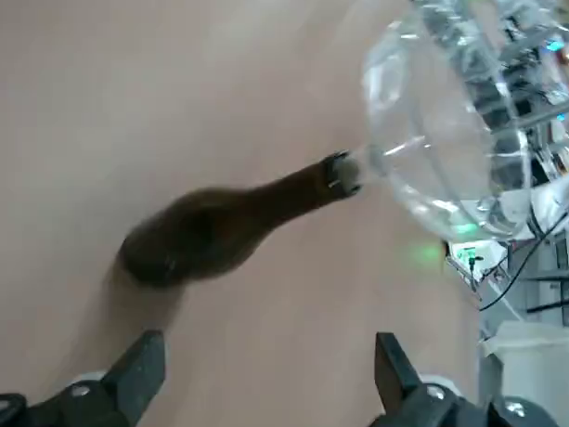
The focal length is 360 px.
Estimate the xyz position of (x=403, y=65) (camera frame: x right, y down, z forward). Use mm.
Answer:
(62, -77, 186)

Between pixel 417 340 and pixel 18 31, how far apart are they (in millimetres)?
795

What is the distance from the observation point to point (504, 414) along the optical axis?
0.282ft

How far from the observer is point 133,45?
1.592 ft

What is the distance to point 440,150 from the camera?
0.197m

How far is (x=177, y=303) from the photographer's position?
432 mm

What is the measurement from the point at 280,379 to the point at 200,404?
0.400 feet

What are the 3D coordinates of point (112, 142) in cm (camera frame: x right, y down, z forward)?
(-20.5, -8.5, 43.4)

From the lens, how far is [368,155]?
20.4cm

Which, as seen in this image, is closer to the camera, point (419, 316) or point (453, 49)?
point (453, 49)

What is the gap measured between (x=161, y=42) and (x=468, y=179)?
0.477 m

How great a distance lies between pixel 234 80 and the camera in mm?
587

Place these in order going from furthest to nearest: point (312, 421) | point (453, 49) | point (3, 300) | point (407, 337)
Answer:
point (407, 337) → point (312, 421) → point (3, 300) → point (453, 49)

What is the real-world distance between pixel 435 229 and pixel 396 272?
1.862 feet

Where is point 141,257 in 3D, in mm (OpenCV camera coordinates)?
(-143, 44, 363)

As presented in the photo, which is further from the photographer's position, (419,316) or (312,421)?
(419,316)

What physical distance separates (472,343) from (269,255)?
0.643 metres

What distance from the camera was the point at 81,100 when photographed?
422mm

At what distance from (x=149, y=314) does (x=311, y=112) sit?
18.43 inches

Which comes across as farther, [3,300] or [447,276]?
[447,276]

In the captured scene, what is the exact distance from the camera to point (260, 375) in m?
0.477

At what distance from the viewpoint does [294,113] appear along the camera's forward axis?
26.14 inches

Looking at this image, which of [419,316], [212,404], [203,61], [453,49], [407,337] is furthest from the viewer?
[419,316]
